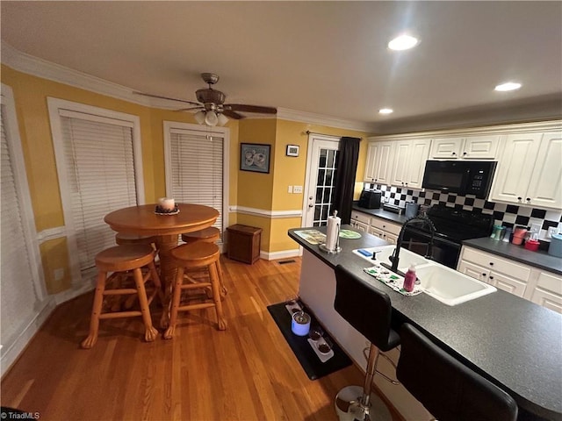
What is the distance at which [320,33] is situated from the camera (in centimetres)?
126

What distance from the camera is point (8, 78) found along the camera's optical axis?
5.59 feet

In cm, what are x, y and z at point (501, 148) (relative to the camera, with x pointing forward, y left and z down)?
(235, -237, -66)

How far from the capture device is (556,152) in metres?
2.02

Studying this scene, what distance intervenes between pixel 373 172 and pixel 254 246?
2.46 metres

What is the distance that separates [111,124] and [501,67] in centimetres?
365

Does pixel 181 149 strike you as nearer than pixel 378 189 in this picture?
Yes

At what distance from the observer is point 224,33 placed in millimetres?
1324

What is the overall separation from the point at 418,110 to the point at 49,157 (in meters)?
4.02

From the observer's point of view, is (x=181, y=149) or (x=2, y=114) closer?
(x=2, y=114)

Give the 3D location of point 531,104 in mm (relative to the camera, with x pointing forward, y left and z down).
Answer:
(2289, -2618, -1105)

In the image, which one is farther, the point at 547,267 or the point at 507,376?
the point at 547,267

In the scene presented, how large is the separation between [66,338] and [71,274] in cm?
73

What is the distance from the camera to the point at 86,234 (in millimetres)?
2438

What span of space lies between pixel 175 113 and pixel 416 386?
3601 millimetres

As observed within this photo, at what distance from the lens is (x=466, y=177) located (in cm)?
257

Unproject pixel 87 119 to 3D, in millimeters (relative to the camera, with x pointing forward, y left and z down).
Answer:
(2299, 2030, -953)

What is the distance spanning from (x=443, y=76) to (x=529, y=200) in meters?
1.61

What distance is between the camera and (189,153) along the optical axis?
3260 mm

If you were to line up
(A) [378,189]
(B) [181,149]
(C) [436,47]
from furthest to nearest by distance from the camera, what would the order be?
(A) [378,189] > (B) [181,149] > (C) [436,47]

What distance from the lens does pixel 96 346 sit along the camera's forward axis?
70.2 inches

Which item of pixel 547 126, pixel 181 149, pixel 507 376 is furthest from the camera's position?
pixel 181 149

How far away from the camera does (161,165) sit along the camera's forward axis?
310cm
